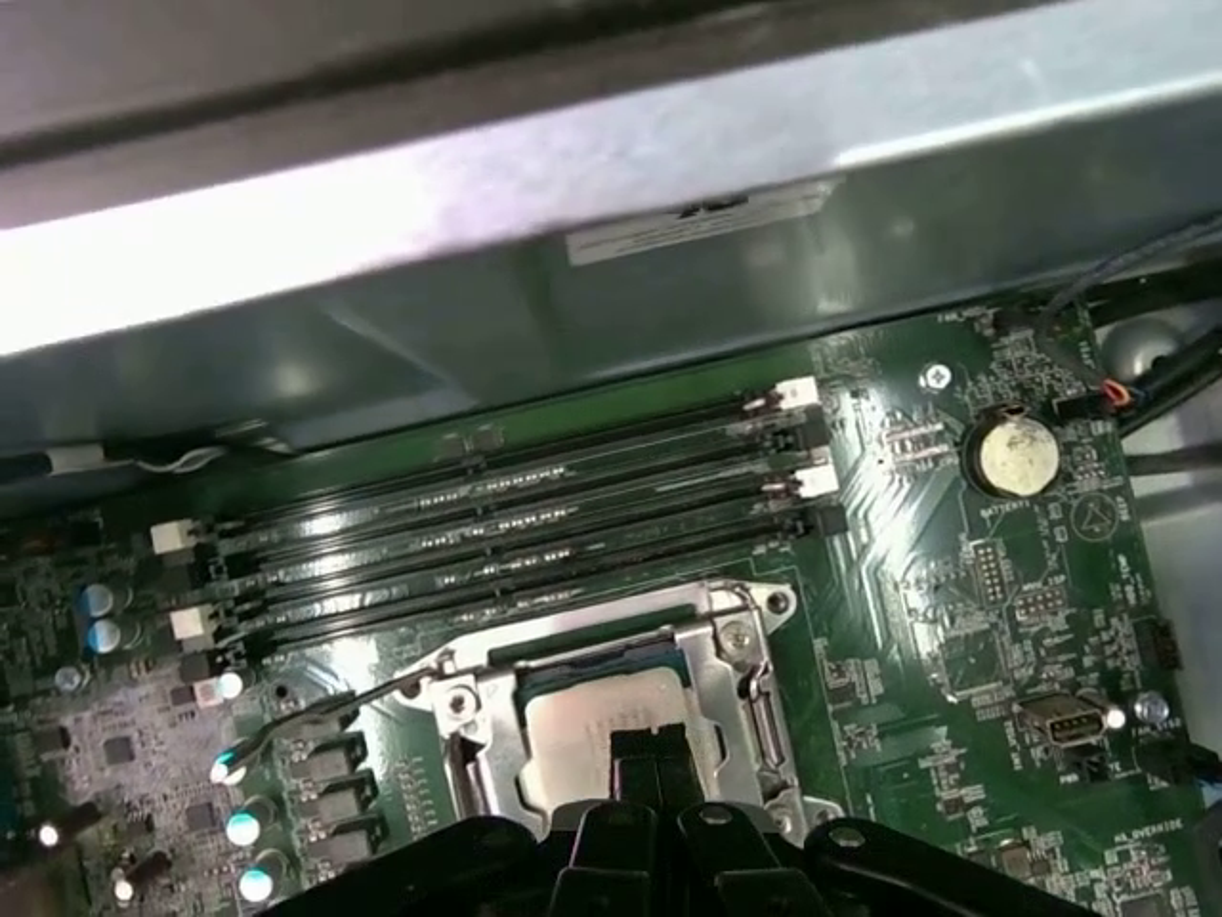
how wide would u say the coin battery is
I need it in metres.
=> 0.023 metres
The coin battery at pixel (1012, 453) and the cpu at pixel (590, 711): distance, in metres?
=> 0.121 metres
